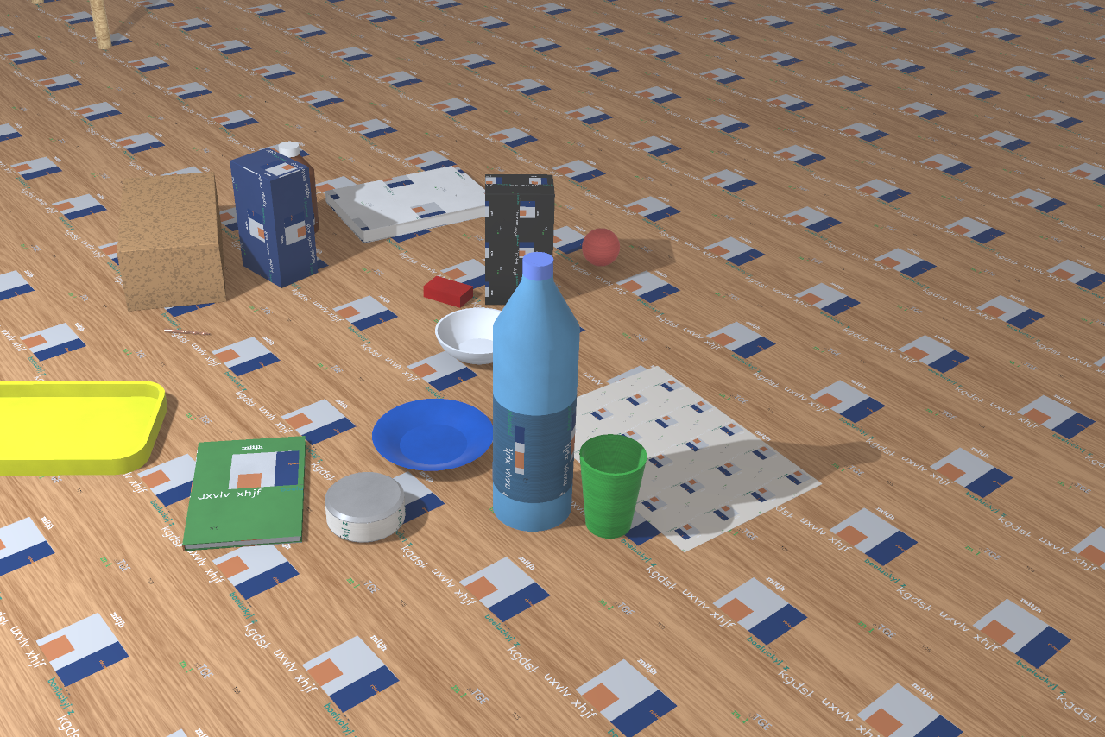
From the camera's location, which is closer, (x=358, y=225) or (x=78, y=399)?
(x=78, y=399)

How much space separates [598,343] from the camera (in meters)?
1.650

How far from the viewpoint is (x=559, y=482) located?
130.3 centimetres

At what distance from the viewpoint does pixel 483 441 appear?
1.435 meters

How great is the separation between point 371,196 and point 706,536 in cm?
90.7

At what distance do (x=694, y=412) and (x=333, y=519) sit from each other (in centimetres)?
47.9

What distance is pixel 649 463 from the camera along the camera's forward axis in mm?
1432

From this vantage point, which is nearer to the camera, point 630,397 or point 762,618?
point 762,618

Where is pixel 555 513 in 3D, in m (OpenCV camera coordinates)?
(0.003, 0.156, 1.322)

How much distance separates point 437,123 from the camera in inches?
89.62

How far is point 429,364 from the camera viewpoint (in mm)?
1595

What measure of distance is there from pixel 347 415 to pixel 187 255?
0.363 metres

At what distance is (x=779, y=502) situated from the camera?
137.9 cm

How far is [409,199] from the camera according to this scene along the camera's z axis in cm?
195.5

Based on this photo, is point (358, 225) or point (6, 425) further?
point (358, 225)

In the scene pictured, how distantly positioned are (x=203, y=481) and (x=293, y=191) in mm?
498

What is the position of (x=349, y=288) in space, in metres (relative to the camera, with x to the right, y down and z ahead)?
(-0.292, -0.115, 1.755)
